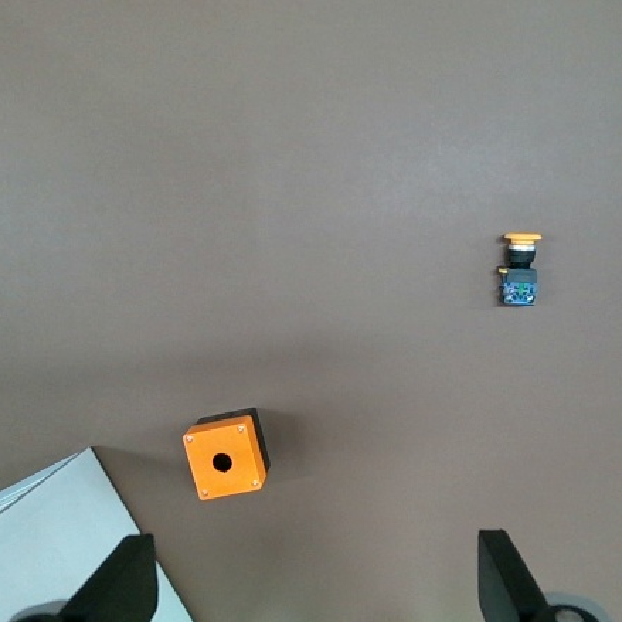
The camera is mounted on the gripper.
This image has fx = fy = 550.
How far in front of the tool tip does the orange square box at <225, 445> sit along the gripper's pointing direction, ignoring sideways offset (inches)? 16.6
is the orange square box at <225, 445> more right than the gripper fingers No
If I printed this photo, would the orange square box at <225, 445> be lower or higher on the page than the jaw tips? Higher
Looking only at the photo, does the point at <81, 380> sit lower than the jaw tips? No
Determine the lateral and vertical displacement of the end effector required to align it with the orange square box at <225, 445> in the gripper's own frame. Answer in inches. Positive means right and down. (-4.8, 4.0)
